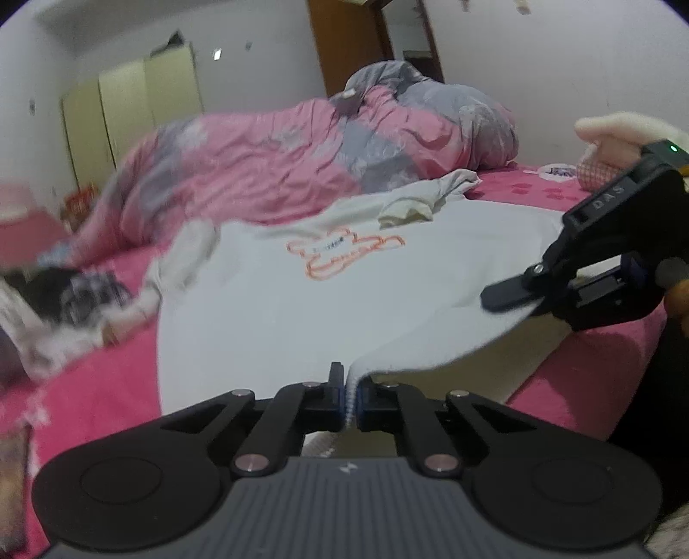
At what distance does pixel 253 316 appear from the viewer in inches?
12.27

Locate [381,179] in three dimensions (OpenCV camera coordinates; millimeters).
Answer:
(78, -253, 676)

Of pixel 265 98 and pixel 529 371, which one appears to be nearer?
pixel 529 371

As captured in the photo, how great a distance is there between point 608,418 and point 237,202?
785 mm

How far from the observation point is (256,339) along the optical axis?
0.269m

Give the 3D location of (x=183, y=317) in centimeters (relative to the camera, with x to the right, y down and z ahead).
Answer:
(-18.5, 2.7, 33.1)

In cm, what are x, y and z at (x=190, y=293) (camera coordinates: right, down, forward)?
(-20.8, -0.1, 39.3)

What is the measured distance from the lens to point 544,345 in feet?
0.616

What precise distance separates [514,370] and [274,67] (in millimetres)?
2786

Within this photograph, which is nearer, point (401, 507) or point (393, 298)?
point (401, 507)

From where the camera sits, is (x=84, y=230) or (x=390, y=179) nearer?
(x=390, y=179)

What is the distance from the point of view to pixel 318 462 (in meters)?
0.060

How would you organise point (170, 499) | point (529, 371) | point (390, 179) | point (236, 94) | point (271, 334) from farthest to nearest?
point (236, 94), point (390, 179), point (271, 334), point (529, 371), point (170, 499)

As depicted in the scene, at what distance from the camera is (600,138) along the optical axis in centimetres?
40.4

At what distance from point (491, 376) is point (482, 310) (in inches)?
1.62

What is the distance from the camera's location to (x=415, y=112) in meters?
0.745

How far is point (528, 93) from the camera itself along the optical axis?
125.9 centimetres

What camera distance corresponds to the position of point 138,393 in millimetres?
227

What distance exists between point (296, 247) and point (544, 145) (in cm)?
158.1

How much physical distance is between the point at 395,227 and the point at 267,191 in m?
0.388

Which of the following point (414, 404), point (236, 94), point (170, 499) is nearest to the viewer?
point (170, 499)

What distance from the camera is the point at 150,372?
0.255m

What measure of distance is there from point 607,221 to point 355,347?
0.600 feet
